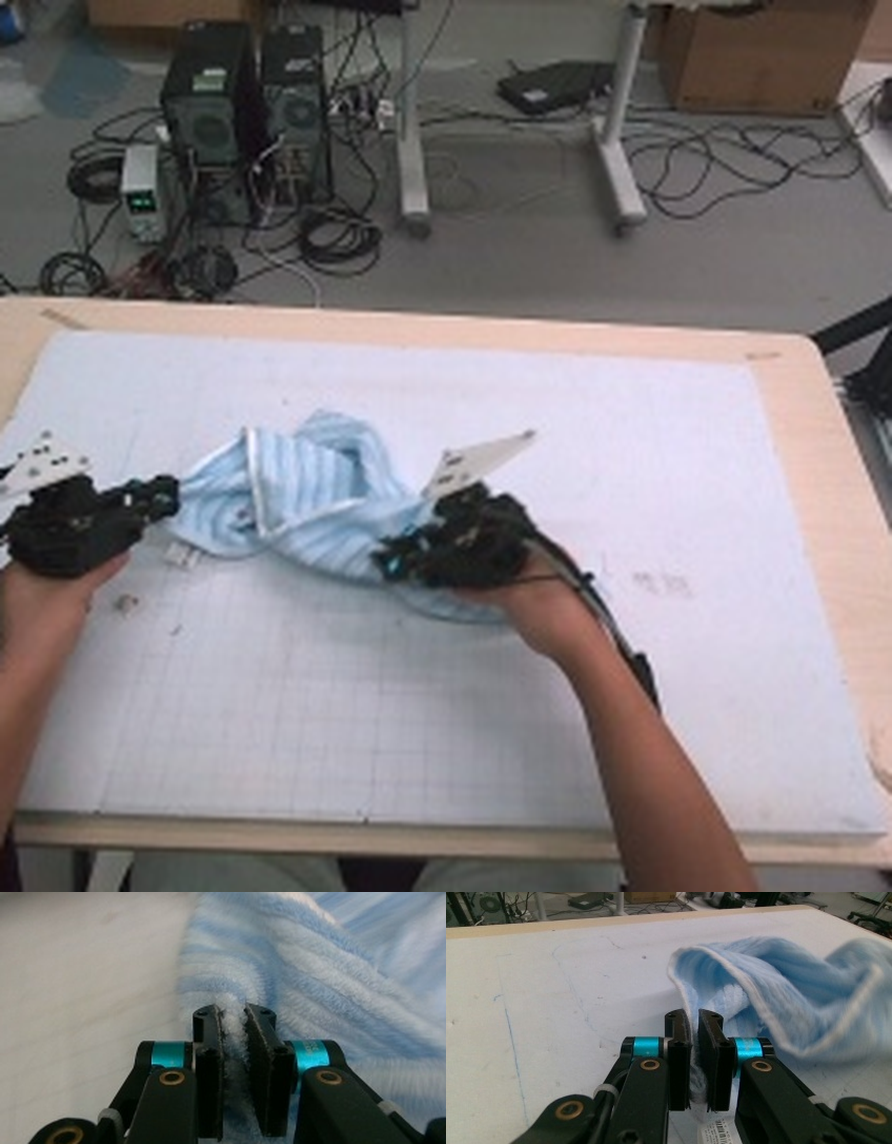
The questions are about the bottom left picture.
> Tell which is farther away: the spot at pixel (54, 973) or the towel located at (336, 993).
The spot at pixel (54, 973).
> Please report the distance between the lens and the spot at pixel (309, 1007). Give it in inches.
5.9 in.
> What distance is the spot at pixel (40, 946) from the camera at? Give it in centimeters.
23.0 cm.
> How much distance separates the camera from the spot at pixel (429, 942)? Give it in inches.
7.0 in.
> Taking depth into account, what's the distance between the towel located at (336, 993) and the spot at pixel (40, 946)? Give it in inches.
8.7 in.
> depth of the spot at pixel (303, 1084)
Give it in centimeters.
7.1 cm.
